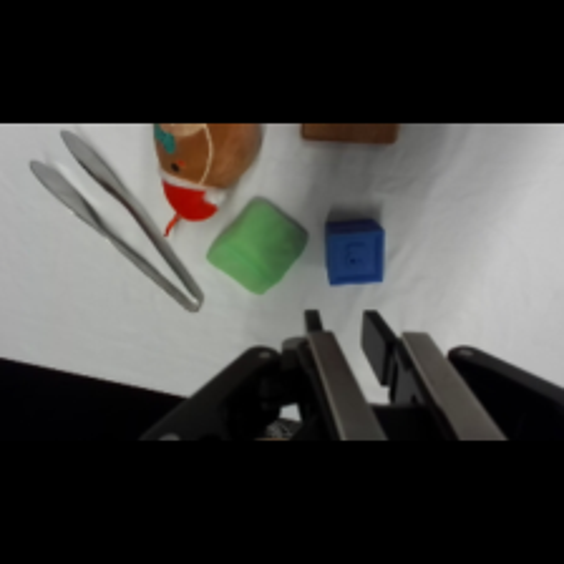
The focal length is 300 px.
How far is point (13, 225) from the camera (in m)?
0.377
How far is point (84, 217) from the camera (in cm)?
36.1
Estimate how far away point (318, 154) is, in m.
0.324
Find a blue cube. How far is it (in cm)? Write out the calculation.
Position in the image: (356, 250)
Endpoints: (329, 254), (384, 250)
Size in the image = sqrt((384 - 329)^2 + (254 - 250)^2) = 55 px
Real size ≈ 5.6 cm
Depth = focal length * real size / size in the image = 300 * 5.6 / 55 = 30.5 cm
